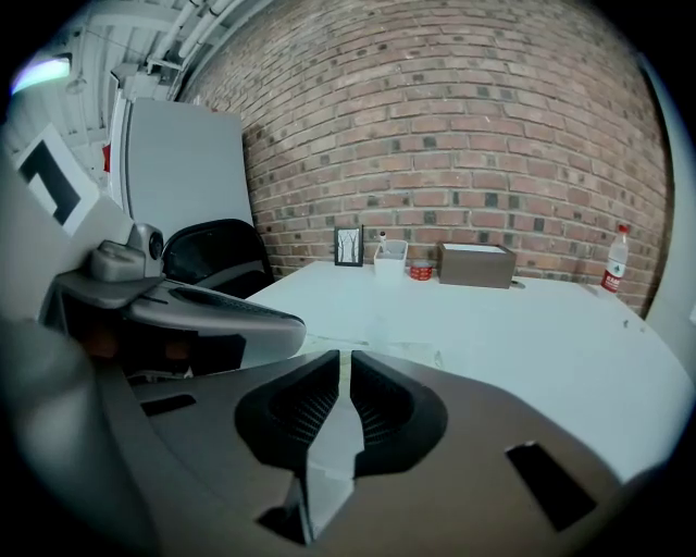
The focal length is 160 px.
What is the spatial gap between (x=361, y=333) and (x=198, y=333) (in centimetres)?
25.9

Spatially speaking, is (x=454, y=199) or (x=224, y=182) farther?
(x=224, y=182)

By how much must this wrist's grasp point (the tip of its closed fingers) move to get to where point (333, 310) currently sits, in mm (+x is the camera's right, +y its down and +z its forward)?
(-24, 28, 247)

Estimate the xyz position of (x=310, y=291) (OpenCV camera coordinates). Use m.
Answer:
(-0.103, 0.049, 0.450)

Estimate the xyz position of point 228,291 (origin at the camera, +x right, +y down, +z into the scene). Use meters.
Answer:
(-0.454, 0.067, 0.548)

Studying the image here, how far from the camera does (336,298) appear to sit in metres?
0.400

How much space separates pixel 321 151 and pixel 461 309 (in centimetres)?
65.6

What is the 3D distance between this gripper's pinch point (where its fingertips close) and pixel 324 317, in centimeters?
23.5

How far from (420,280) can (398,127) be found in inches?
18.52

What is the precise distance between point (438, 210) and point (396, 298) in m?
0.310

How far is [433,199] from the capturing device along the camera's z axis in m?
0.440

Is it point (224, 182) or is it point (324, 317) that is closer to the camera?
point (324, 317)

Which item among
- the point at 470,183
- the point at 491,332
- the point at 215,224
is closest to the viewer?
the point at 491,332

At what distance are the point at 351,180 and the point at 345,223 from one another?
156 millimetres

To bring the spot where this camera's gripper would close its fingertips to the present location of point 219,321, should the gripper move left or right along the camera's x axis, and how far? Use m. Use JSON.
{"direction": "left", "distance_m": 0.053}

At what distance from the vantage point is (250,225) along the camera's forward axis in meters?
0.623

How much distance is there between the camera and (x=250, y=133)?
1.938ft

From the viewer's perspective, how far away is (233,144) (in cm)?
51.3

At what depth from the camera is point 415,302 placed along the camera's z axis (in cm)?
34.5

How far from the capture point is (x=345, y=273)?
0.538 meters

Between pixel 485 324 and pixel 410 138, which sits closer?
pixel 485 324

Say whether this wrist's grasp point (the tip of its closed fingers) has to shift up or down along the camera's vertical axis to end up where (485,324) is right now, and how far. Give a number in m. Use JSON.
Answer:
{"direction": "down", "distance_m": 0.043}

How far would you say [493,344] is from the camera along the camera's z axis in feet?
0.668

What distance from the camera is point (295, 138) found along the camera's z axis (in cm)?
53.0

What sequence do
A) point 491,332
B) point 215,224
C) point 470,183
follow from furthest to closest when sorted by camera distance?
point 215,224
point 470,183
point 491,332

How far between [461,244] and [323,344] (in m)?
0.485

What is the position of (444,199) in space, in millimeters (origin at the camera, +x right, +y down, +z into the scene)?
(291, -222, 426)
